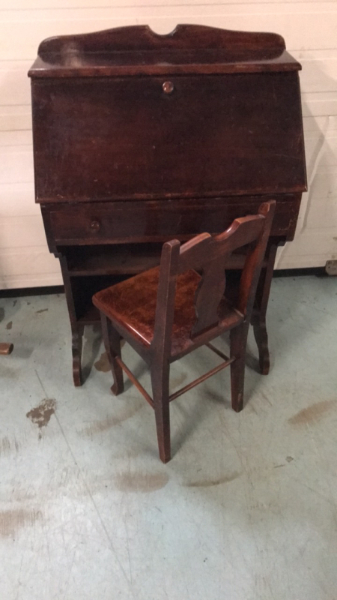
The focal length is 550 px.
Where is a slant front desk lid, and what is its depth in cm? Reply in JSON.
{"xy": [166, 115], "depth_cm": 153.5}
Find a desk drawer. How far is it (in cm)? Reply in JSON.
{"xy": [156, 219], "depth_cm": 157.2}
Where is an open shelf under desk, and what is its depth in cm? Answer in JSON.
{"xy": [123, 259], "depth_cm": 186.4}
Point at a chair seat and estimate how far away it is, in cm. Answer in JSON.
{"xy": [142, 307], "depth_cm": 157.2}
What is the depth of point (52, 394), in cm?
192.4
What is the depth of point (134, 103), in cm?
152.4
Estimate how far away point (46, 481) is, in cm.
165.6
